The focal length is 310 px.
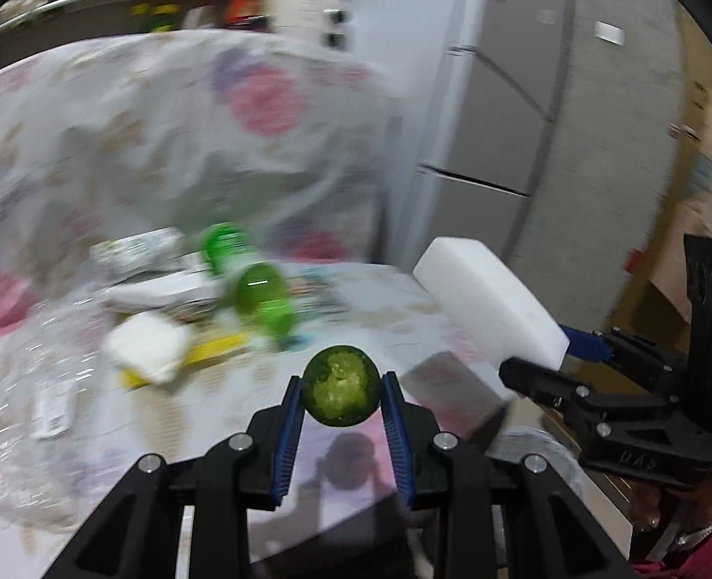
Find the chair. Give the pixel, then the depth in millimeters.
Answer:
(169, 125), 274 millimeters

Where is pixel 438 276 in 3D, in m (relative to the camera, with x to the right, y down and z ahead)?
(0.051, -0.008, 0.184)

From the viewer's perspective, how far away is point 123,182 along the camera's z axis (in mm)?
263

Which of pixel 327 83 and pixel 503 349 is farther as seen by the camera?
pixel 327 83

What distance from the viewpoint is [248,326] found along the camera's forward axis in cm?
28.9

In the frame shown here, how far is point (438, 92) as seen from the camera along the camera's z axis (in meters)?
0.486

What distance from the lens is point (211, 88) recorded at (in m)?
0.292

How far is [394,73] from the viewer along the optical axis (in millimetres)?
553

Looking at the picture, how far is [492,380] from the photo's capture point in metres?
0.278

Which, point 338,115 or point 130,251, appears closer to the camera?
point 130,251

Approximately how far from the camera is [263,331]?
0.263 m

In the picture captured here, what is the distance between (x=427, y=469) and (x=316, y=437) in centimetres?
14.9

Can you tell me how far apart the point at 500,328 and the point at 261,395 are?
0.581 ft

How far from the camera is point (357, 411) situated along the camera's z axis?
106 millimetres

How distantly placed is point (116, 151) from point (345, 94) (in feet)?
1.076

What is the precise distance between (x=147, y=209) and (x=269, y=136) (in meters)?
0.184

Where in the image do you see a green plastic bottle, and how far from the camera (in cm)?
[248,279], 27.9 cm

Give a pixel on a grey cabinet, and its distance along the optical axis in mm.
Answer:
(514, 116), 573 mm

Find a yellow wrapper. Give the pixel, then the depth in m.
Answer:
(208, 351), 0.224 m

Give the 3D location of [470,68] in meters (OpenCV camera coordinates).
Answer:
(0.215, -0.410, 0.421)

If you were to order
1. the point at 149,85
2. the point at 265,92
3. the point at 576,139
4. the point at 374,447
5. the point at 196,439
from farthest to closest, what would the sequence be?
the point at 576,139 → the point at 265,92 → the point at 149,85 → the point at 374,447 → the point at 196,439
